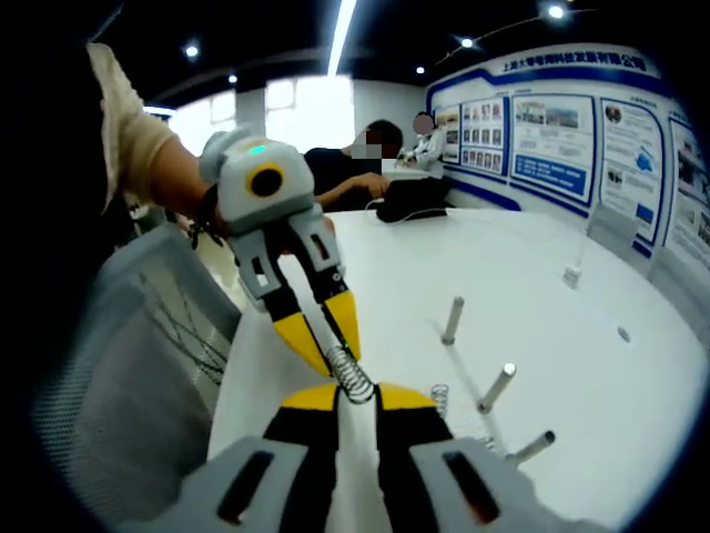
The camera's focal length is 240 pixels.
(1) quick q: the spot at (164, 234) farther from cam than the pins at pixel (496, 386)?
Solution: yes
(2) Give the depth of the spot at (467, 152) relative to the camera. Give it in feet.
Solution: ~10 feet
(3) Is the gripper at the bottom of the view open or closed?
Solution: It is partly open, with a narrow gap between its tips.
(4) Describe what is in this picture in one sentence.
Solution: Two grippers with yellow tips meet over a white table with upright metal pegs on it, in a bright room with people and posters in the background.
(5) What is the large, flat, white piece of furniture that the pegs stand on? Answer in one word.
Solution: Table
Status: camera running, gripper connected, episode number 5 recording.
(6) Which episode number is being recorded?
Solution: Episode number 5
